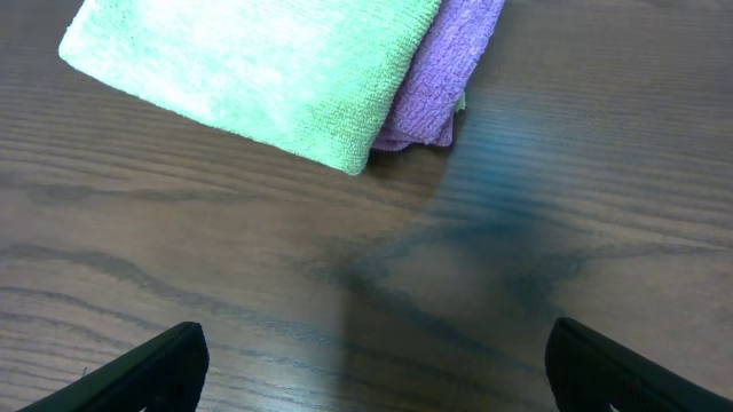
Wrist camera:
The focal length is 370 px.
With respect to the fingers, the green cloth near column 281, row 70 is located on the left.
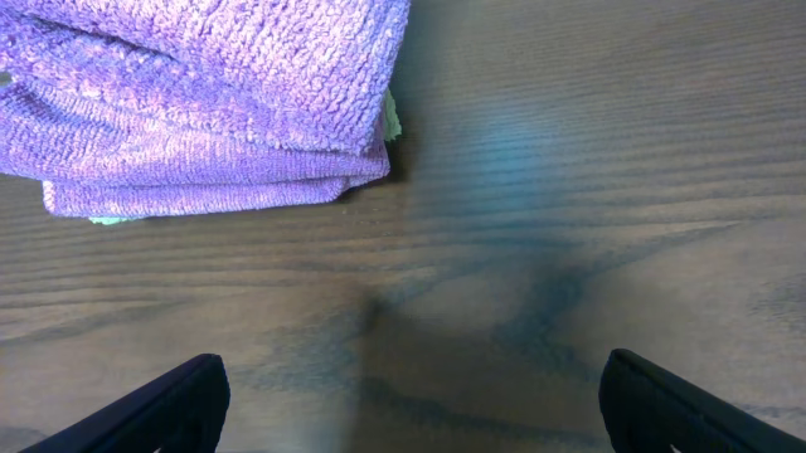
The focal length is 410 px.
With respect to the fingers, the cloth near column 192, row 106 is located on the left.
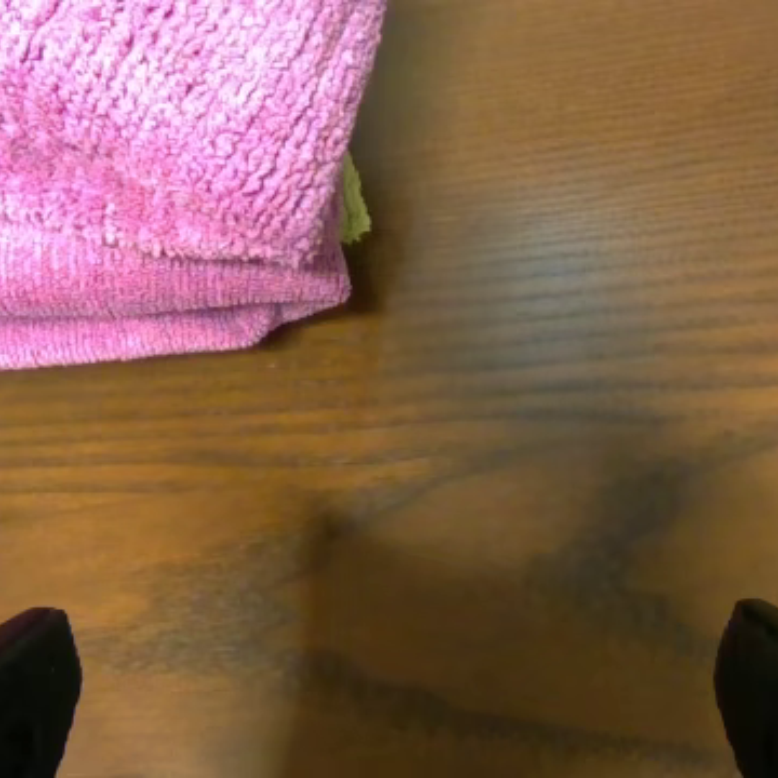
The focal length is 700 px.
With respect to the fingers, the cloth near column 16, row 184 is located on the left.
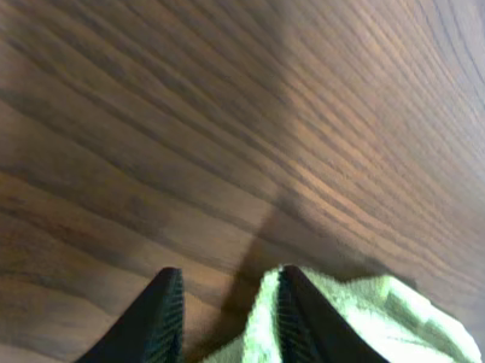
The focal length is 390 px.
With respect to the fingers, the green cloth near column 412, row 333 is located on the right.
